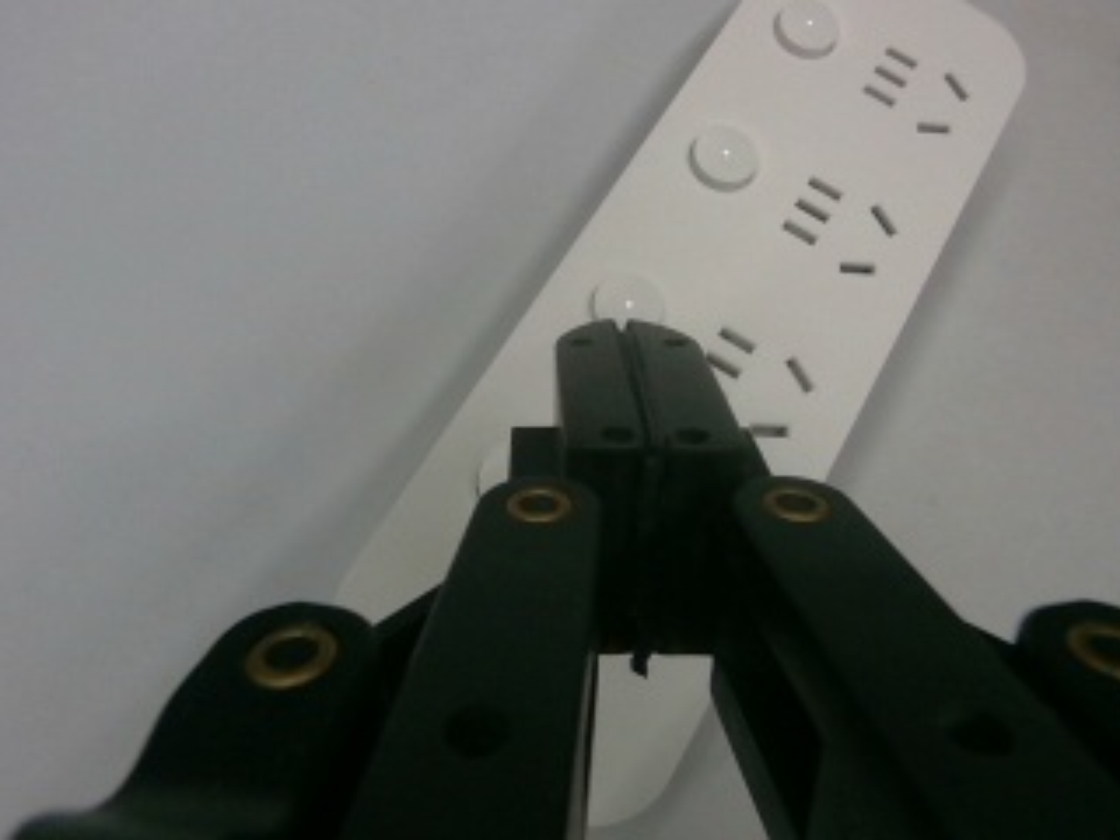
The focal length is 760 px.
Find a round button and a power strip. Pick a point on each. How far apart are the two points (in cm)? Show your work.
Round button: pixel (722, 152), depth ~ 16.5 cm
Power strip: pixel (764, 236), depth ~ 16.1 cm
Difference in the image plane ~ 2.1 cm
Depth difference = 16.5 - 16.1 = 0.4 cm
Straight-line distance = sqrt(difference in the image plane**2 + depth difference**2) = sqrt(2.1**2 + 0.4**2) = 2.1 cm
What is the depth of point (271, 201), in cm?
18.9
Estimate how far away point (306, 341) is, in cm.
17.9
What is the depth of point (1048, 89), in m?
0.218
